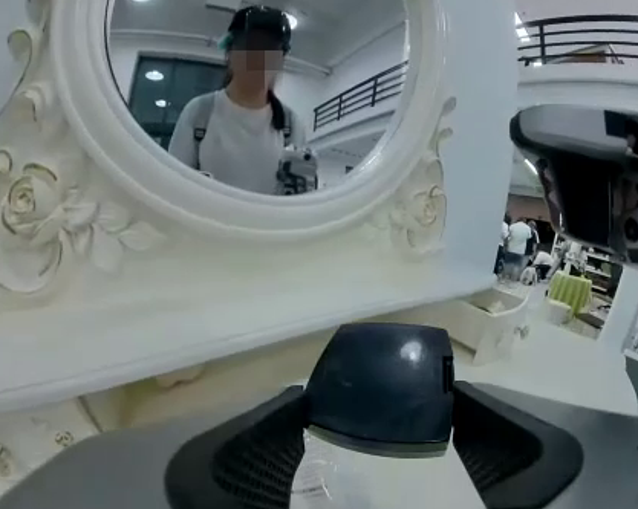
| the dark rounded cap seen at 380,387 distance to camera | 0.07 meters |
| point 221,385 depth (from camera) | 0.22 meters |
| estimated depth of point 407,141 | 0.32 meters |
| true distance point 525,379 to the dark rounded cap seen at 380,387 | 0.29 meters |
| d_depth(point 482,115, point 218,356) | 0.33 meters |
